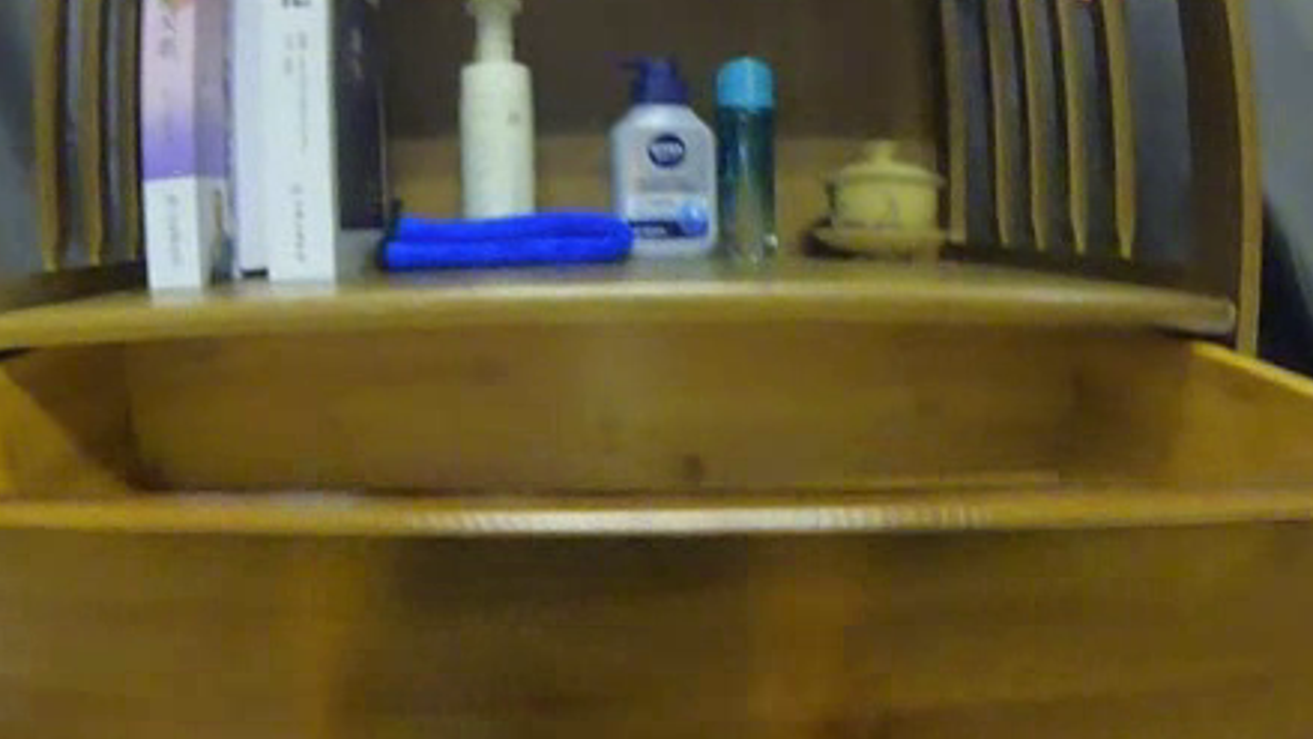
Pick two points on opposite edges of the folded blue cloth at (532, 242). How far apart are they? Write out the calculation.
Actual size: about 13.8 cm
Endpoints: (381, 245), (635, 240)
Size in pixels = sqrt((635 - 381)^2 + (245 - 240)^2) = 254 px
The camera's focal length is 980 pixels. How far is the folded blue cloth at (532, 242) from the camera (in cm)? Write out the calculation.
Depth = focal length * actual size / size in pixels = 980 * 13.8 / 254 = 53.2 cm
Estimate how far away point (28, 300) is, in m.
0.41
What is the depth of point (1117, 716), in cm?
13.7
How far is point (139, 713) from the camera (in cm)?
14.8
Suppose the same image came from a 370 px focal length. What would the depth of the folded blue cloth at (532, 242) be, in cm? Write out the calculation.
Depth = focal length * actual size / size in pixels = 370 * 13.8 / 254 = 20.1 cm
